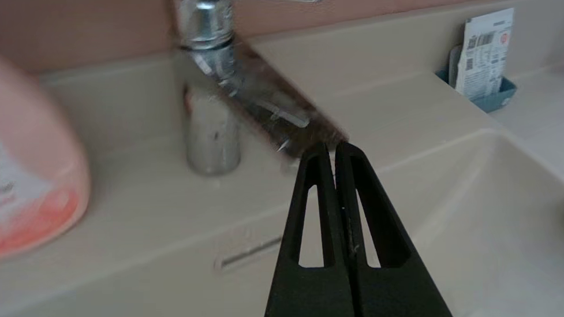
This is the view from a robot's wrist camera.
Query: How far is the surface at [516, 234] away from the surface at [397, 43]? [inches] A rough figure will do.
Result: About 9 in apart.
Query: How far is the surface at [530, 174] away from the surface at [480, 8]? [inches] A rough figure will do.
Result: About 8 in apart.
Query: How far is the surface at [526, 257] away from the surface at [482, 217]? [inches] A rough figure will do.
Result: About 2 in apart.
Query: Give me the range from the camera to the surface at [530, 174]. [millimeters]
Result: Looks like 352 mm.
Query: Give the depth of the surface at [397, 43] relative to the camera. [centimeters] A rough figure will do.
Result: About 40 cm from the camera.
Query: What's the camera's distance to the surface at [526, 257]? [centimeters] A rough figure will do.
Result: 35 cm.
